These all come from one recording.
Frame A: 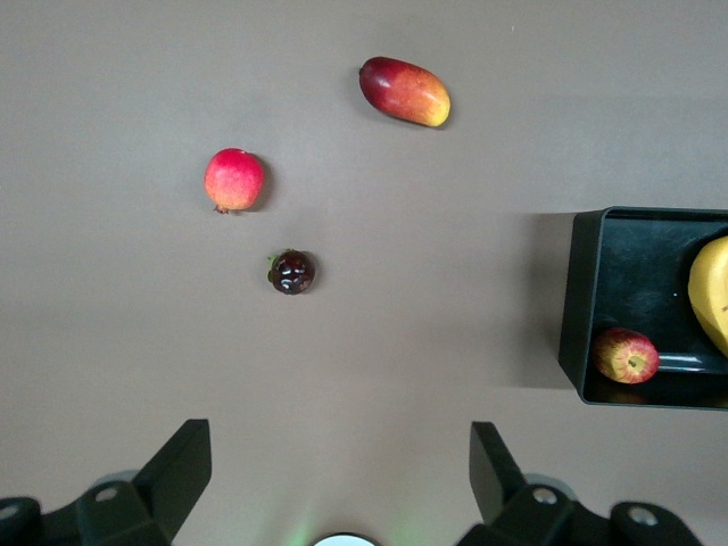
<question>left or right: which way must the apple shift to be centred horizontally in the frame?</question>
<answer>left</answer>
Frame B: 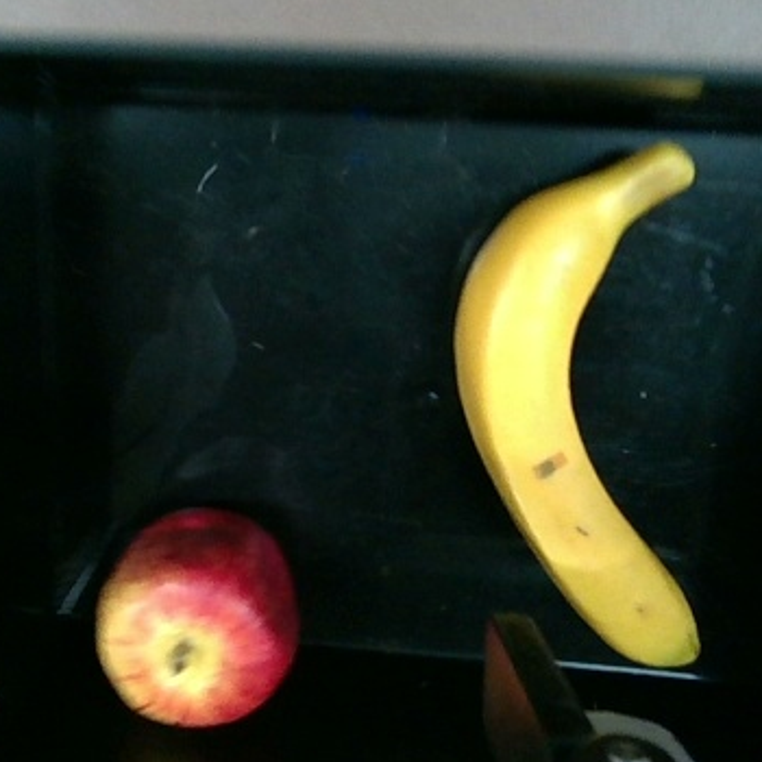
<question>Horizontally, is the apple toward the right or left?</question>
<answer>left</answer>
